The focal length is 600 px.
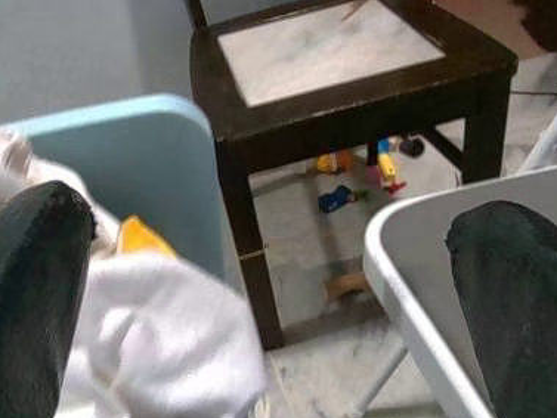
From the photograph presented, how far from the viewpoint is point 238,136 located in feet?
2.51

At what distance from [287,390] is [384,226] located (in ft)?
1.60

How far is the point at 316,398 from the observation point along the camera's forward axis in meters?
0.97

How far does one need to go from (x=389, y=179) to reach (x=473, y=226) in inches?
47.80

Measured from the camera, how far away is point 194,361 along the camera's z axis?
24.1 centimetres

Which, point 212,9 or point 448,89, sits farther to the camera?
point 212,9

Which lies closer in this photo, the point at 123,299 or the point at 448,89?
the point at 123,299

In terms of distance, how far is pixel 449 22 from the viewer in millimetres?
900

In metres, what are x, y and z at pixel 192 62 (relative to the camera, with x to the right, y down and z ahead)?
(-0.136, -0.231, 0.933)

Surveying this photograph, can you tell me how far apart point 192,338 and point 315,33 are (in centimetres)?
78.1

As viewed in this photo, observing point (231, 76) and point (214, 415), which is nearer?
point (214, 415)

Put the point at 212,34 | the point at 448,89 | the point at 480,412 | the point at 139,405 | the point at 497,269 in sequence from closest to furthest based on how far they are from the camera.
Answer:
the point at 497,269
the point at 139,405
the point at 480,412
the point at 448,89
the point at 212,34

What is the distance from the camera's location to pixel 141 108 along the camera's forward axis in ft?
1.27

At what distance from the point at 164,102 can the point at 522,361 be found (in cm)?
34.0

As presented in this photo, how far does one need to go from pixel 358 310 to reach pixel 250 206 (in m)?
0.36

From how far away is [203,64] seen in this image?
926 millimetres

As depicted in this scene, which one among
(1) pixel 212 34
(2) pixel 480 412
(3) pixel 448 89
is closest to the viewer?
(2) pixel 480 412

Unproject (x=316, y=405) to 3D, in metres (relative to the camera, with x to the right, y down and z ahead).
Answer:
(0.060, 0.313, 0.958)

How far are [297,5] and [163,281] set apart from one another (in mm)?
885

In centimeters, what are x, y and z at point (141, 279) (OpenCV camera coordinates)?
(-5.6, 2.9, 24.0)

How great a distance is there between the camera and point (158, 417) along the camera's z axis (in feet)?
0.73

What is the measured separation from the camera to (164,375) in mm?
230

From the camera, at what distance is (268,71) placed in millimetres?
881
